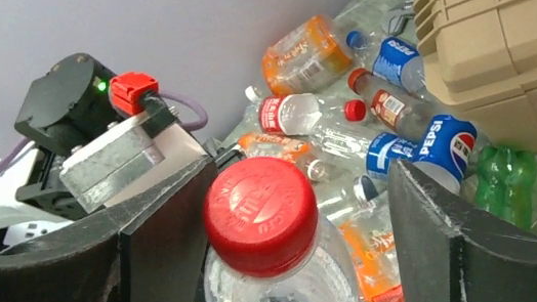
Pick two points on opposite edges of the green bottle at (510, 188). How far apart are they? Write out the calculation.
Actual size: about 5.4 cm
Opposite edges: (478, 185), (531, 190)
Apparent size = sqrt((531 - 478)^2 + (190 - 185)^2) = 53 px
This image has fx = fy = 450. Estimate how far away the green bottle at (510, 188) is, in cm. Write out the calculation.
Distance from the camera = focal length * actual size / apparent size = 450 * 5.4 / 53 = 45.8 cm
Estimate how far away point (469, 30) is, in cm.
38.9
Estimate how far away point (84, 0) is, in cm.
63.6
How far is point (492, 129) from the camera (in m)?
0.456
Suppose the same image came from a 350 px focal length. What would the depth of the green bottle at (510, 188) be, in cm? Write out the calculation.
Distance from the camera = focal length * actual size / apparent size = 350 * 5.4 / 53 = 35.7 cm
